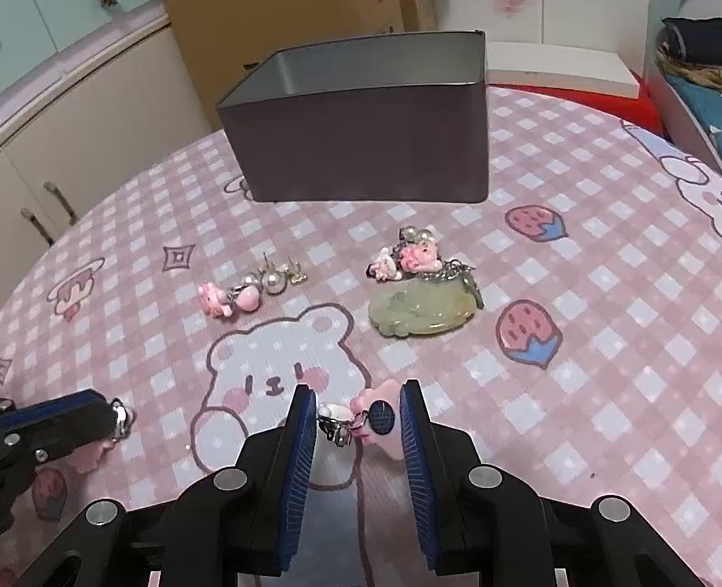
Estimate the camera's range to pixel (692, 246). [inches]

6.6 in.

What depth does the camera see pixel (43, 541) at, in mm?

130 mm.

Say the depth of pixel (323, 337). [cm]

18.0 cm.

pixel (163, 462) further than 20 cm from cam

No.

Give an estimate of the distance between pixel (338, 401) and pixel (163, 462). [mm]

79 mm.

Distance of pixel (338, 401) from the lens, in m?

0.158 m.

